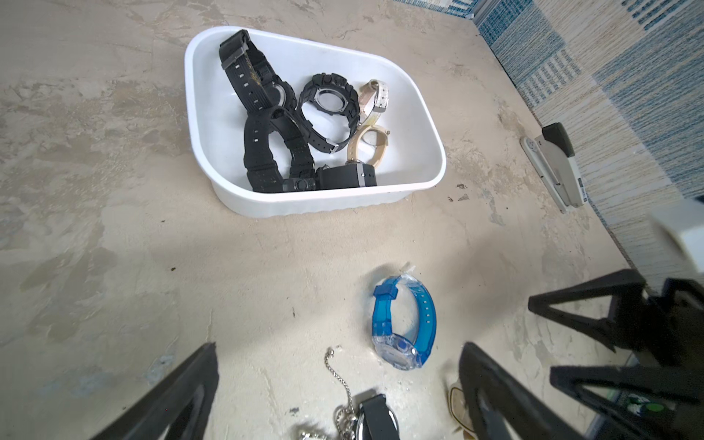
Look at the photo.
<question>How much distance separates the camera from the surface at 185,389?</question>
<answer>approximately 7.0cm</answer>
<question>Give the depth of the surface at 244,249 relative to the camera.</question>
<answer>approximately 21.5cm</answer>
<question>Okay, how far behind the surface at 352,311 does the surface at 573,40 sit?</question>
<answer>approximately 27.3cm</answer>
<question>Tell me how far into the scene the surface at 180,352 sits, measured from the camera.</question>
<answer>approximately 17.4cm</answer>
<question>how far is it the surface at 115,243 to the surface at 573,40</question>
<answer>approximately 80.6cm</answer>
